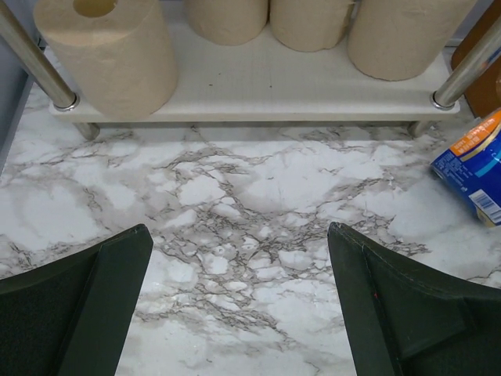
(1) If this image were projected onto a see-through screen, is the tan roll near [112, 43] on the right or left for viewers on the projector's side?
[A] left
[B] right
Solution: A
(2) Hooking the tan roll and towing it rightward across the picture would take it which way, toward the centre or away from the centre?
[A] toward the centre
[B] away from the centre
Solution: A
